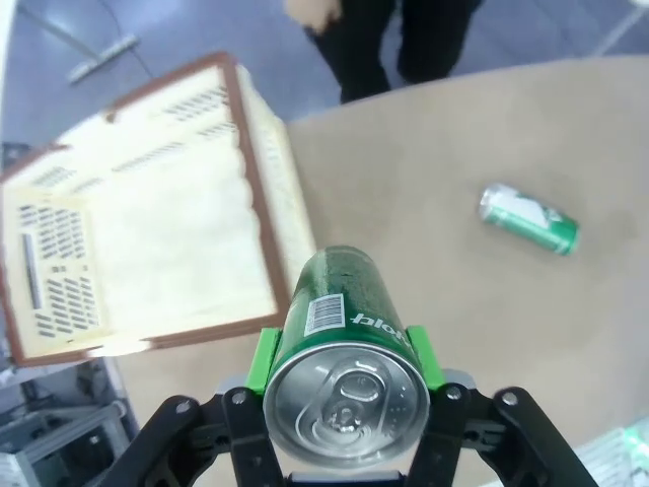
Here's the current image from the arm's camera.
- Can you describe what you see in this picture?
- My gripper is holding a green drink can above a beige table, with a cream slotted basket with a brown rim on the left, another can lying on the right, and a person standing at the far edge.
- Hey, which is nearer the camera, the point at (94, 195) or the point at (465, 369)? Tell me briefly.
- It looks like the point at (465, 369) is nearer.
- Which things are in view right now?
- Two green cans, a cream basket with a brown rim, a beige table, a person's legs and hand, and my gripper.
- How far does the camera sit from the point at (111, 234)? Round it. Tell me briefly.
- Close to 53 cm.
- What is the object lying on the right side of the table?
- A green and white can
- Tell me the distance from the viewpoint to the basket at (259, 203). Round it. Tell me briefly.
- Roughly 29 cm.
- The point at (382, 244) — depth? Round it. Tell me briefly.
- 47 cm, roughly.
